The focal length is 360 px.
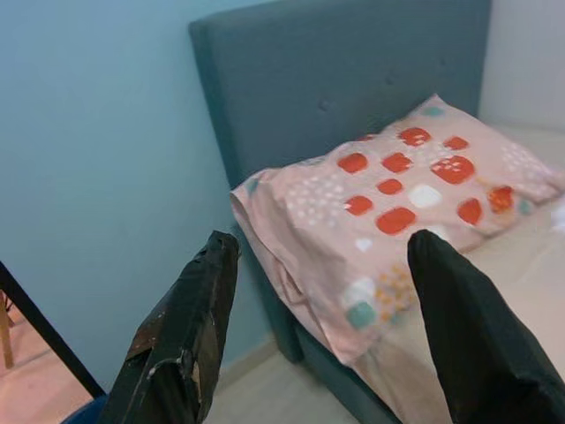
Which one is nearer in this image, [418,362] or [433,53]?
[418,362]

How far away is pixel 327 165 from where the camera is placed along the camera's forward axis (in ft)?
2.397

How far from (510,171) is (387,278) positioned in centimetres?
36.9

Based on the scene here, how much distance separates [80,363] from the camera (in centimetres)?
75.4

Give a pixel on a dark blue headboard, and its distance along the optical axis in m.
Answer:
(335, 79), 0.764 m

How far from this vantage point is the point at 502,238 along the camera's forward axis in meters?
0.719

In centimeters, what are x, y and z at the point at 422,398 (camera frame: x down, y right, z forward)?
(29.3, 21.3, 56.0)

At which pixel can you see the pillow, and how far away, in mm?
(388, 213), 646 mm

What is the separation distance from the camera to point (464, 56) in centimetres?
100.1

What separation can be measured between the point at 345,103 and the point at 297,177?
224 millimetres

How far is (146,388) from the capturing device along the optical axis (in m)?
0.058

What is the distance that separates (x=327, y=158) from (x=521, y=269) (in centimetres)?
41.5

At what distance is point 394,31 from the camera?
2.655 feet

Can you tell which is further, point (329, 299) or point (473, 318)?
point (329, 299)

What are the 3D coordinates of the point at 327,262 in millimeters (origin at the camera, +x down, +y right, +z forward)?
(89, 71, 633)

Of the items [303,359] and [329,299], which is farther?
[303,359]

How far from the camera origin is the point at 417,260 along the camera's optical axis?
10.3 centimetres

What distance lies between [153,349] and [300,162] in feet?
2.305

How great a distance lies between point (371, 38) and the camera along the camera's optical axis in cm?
78.3
